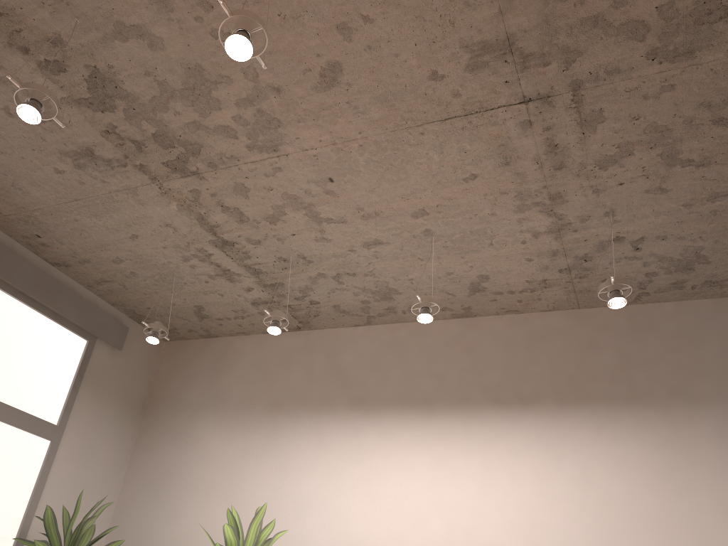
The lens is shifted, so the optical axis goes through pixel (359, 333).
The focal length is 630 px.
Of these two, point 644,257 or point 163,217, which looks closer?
point 644,257

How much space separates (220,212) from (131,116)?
0.67 metres

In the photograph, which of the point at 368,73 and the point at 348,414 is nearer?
the point at 368,73

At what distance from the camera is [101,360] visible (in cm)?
425

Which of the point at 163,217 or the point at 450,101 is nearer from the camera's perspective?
the point at 450,101

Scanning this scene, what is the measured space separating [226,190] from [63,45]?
897 millimetres

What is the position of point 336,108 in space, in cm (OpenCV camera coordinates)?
(-9, -88, 244)

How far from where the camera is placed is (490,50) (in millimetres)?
2114

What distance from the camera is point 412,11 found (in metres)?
2.02

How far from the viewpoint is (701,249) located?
9.53 feet

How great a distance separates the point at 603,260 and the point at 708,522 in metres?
1.29

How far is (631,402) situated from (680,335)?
17.1 inches

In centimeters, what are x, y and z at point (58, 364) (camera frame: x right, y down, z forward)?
(-189, 19, 393)

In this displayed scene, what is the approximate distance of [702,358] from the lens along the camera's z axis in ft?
10.3

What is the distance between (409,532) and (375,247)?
5.00ft

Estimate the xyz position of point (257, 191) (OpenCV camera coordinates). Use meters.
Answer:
(-0.49, -0.68, 2.98)

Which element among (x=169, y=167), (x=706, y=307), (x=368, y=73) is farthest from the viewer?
(x=706, y=307)

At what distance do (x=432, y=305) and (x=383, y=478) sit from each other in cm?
117

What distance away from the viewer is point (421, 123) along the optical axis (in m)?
2.45

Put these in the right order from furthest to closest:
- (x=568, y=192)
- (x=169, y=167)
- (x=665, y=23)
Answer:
(x=169, y=167) > (x=568, y=192) > (x=665, y=23)

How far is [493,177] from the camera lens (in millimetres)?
2667

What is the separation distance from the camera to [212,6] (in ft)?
6.93

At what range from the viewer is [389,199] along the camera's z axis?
289cm
